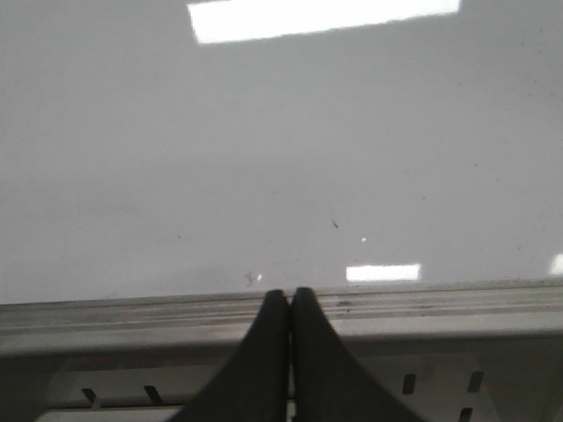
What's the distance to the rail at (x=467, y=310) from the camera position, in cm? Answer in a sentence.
The rail at (x=467, y=310) lies at roughly 16.5 centimeters from the camera.
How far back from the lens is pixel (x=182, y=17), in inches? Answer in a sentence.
The depth of pixel (x=182, y=17) is 7.7 inches.
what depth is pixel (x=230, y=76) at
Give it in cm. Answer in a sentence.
Measured from the camera, pixel (x=230, y=76) is 19.3 centimeters away.
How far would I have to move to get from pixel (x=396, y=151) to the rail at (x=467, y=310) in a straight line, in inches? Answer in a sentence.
Between pixel (x=396, y=151) and the rail at (x=467, y=310), the distance is 2.7 inches.
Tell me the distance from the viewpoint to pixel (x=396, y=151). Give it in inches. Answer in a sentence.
The distance from the camera to pixel (x=396, y=151) is 7.3 inches.
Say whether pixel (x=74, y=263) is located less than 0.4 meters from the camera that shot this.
Yes
